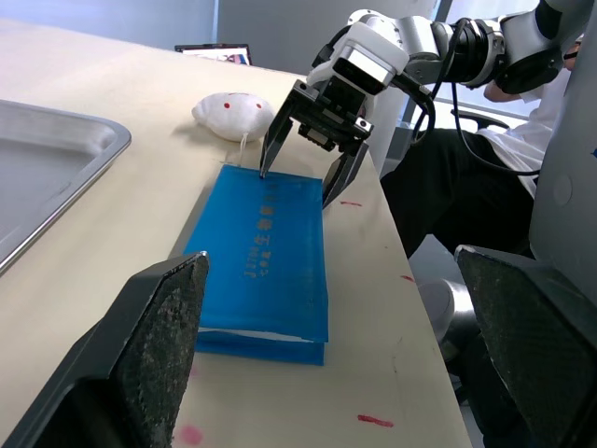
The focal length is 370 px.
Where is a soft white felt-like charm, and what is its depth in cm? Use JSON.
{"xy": [241, 117], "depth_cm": 37.2}
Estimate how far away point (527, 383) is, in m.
0.07
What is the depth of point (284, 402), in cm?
16.7
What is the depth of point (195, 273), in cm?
9.0
